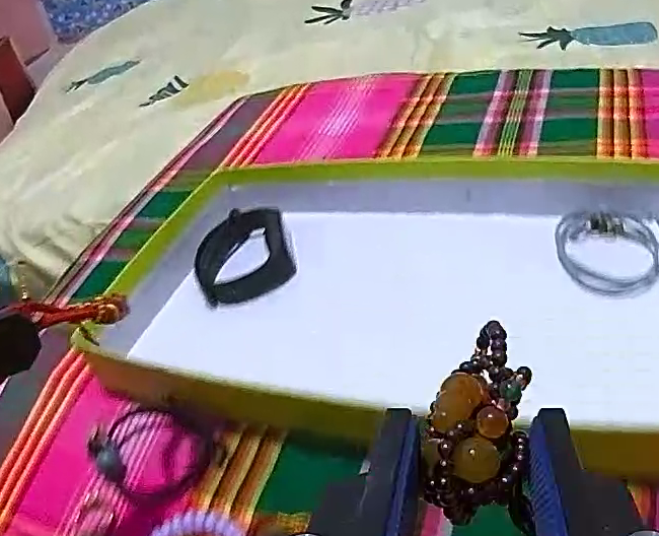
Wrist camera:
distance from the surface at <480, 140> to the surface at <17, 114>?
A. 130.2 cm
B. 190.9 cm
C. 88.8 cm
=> A
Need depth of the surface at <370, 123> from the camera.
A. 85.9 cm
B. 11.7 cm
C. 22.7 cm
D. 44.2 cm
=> D
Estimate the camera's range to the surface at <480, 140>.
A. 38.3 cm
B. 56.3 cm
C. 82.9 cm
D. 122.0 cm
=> A
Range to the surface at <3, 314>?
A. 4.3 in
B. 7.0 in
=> B
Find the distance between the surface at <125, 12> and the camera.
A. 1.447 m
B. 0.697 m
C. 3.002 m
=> A
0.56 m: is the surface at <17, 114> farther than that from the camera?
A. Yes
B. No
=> A
